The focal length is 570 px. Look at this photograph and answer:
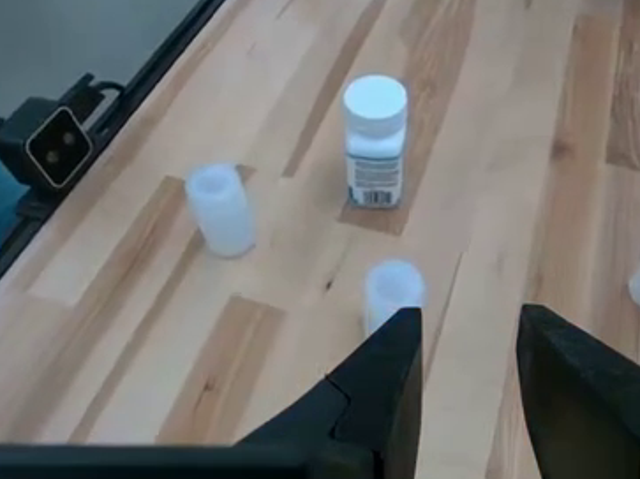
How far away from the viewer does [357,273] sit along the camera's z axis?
0.378 metres

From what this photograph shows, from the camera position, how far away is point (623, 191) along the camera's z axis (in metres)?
0.401

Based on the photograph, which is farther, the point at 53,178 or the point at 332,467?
the point at 53,178

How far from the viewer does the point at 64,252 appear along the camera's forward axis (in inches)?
15.90

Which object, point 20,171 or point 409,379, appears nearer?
point 409,379

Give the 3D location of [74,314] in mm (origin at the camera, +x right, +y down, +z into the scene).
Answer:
(-146, 46, 377)

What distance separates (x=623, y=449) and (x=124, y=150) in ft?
1.447

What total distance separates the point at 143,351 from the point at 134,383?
0.019m

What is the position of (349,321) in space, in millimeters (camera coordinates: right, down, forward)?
(20, 51, 359)

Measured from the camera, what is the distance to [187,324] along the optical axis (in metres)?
0.367

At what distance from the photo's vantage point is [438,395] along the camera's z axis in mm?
327

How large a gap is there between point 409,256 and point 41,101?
26.2cm

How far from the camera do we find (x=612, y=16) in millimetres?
525

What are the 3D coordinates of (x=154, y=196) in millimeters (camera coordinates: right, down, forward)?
(-113, -30, 427)

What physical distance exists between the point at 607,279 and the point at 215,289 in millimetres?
257

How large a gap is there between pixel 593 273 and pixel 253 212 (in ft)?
0.779

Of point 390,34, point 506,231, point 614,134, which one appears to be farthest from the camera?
point 390,34

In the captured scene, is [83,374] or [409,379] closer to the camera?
[409,379]

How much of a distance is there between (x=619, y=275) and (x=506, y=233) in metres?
0.081

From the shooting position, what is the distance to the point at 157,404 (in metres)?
0.339

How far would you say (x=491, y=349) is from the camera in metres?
0.340

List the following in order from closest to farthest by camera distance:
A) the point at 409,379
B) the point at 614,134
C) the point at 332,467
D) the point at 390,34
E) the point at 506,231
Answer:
the point at 332,467
the point at 409,379
the point at 506,231
the point at 614,134
the point at 390,34

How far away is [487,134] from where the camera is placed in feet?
1.454
